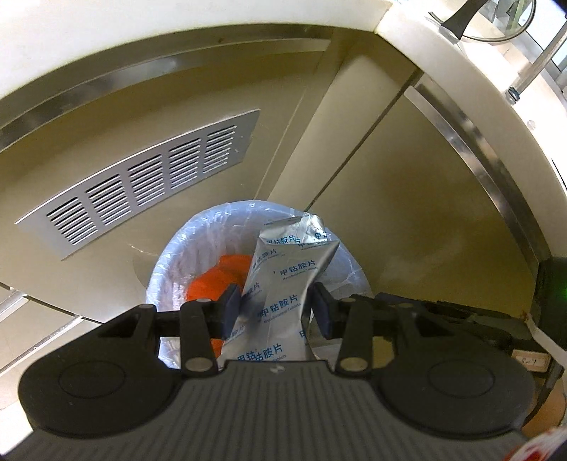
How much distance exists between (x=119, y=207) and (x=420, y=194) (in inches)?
11.91

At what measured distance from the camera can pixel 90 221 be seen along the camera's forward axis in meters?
0.186

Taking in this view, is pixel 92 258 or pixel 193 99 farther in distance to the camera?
pixel 92 258

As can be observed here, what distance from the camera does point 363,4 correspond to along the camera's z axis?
0.138 meters

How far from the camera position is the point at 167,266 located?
0.247 m

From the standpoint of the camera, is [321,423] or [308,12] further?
[308,12]

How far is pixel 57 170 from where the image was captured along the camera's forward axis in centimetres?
12.1

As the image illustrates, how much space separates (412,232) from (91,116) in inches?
12.99

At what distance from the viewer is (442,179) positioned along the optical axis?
0.750 ft

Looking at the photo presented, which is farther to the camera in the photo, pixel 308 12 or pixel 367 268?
pixel 367 268

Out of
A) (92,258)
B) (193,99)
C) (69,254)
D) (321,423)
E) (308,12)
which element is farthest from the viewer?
(92,258)

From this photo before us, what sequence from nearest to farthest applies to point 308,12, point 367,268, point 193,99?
point 308,12, point 193,99, point 367,268

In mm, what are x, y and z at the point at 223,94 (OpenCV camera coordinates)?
(-42, -99, 182)

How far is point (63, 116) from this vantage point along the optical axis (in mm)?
98

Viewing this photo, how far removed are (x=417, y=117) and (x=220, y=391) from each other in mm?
265

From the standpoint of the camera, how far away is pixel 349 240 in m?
0.385

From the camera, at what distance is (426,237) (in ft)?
0.902

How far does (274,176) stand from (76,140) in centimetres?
32.3

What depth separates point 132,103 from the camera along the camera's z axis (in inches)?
5.13

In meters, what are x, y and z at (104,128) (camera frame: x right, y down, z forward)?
(-0.106, -0.059, 0.129)

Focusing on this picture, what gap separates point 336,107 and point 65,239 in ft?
1.038

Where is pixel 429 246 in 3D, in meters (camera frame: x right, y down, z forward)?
(0.181, 0.027, 0.276)

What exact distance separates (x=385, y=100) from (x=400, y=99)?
0.058 ft
